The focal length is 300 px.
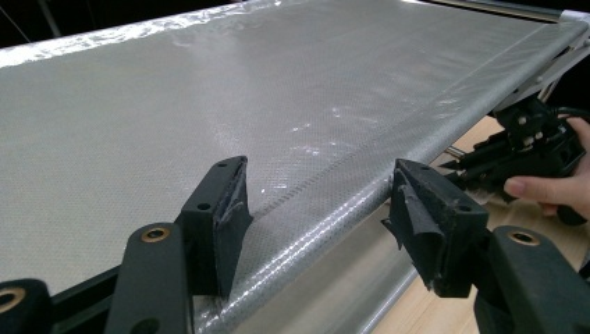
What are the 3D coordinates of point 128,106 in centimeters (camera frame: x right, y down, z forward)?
(-13.4, -4.9, 24.1)

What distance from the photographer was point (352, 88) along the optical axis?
0.827ft

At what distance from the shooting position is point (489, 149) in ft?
1.075

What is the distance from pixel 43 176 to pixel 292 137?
0.159m

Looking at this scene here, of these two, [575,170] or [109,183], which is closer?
[109,183]

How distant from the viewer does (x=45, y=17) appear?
1560 mm

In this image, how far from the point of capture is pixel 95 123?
22.7 cm

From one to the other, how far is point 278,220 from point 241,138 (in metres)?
0.099

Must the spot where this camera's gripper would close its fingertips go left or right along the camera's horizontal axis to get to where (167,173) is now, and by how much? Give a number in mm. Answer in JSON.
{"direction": "left", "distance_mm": 87}

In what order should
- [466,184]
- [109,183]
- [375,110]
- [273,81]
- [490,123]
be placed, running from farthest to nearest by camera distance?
1. [490,123]
2. [466,184]
3. [273,81]
4. [375,110]
5. [109,183]

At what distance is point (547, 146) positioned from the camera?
0.900 ft

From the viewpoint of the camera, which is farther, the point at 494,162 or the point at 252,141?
the point at 494,162

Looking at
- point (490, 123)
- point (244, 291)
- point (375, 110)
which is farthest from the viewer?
point (490, 123)

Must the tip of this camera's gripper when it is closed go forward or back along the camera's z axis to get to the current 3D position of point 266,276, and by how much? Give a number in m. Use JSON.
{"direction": "back", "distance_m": 0.021}

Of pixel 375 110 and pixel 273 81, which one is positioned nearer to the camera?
pixel 375 110

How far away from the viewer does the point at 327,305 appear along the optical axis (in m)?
0.265

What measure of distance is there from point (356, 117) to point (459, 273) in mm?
157

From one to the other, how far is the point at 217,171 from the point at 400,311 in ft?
0.778

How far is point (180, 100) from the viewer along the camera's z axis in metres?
0.246

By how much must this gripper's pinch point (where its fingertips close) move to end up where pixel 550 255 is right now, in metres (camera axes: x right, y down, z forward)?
(0.043, 0.011, -0.052)

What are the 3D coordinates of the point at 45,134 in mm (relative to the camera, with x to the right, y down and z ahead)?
(-182, -24, 219)

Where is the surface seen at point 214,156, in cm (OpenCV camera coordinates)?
(-5.1, -0.7, 19.4)

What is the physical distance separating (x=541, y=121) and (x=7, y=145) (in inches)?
17.04

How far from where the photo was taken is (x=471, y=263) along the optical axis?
0.075m

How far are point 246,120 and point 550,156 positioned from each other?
272 millimetres

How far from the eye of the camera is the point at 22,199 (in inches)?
6.82

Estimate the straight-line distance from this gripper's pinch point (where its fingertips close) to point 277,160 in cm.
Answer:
7.7
